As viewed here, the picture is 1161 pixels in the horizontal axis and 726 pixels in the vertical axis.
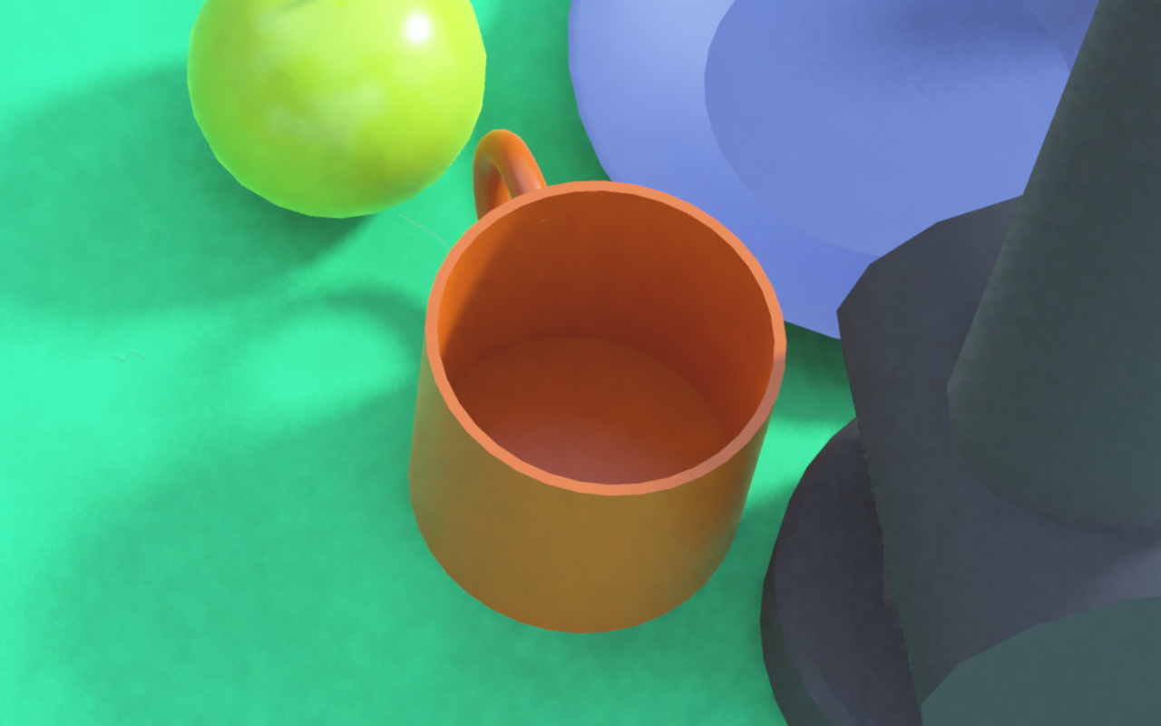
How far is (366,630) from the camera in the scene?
91.1cm

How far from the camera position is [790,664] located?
886 millimetres

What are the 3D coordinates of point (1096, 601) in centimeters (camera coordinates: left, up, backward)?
(-11.7, -5.4, -77.9)

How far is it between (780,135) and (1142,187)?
1.055ft

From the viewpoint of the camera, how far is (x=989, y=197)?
3.256 ft

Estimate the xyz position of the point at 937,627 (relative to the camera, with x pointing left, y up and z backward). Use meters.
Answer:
(-0.083, -0.062, -0.806)

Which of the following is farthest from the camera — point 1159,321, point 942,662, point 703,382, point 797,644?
point 703,382

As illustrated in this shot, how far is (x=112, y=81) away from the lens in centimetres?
98.8

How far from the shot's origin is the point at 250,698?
0.898 m

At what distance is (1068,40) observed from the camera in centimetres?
102.1

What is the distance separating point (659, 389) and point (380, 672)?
0.375 ft

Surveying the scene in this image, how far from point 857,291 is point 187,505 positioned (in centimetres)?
19.6

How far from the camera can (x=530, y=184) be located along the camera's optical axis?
0.900 m

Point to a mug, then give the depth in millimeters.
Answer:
[589, 391], 948 millimeters

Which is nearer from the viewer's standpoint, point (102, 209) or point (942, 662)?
point (942, 662)

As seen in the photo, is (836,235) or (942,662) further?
(836,235)

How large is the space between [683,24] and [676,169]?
0.176 ft

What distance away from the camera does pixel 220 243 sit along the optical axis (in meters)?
0.965
